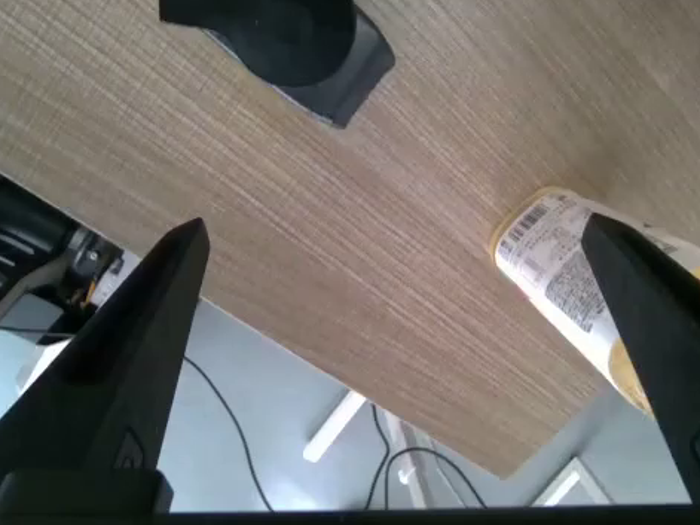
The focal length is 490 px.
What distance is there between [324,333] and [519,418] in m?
0.163

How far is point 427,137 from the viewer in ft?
0.864

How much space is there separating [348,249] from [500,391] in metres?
0.156

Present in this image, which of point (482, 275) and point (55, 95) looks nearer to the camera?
point (55, 95)

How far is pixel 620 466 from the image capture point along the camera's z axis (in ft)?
5.141

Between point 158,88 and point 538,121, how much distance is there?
0.201 m

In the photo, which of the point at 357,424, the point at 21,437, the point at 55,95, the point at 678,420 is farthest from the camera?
the point at 357,424

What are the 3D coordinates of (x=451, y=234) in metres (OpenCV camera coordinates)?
(0.060, -0.017, 0.288)

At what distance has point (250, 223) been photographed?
0.271 metres

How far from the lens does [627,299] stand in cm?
10.7

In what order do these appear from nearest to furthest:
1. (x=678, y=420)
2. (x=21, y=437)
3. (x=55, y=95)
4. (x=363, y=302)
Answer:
(x=21, y=437) < (x=678, y=420) < (x=55, y=95) < (x=363, y=302)

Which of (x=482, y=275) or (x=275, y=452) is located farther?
(x=275, y=452)

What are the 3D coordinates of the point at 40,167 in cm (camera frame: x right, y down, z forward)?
(-15.6, -4.8, 24.5)

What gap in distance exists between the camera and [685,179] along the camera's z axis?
0.291m

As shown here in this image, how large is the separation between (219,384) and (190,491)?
0.347 metres

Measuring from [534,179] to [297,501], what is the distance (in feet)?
4.411

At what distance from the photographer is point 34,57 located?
0.227 m

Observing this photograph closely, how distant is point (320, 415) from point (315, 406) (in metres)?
0.031

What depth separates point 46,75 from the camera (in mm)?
230

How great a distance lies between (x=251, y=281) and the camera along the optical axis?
0.284 meters

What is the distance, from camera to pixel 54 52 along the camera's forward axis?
0.227m

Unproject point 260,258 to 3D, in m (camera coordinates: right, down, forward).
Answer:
(-0.051, -0.003, 0.279)
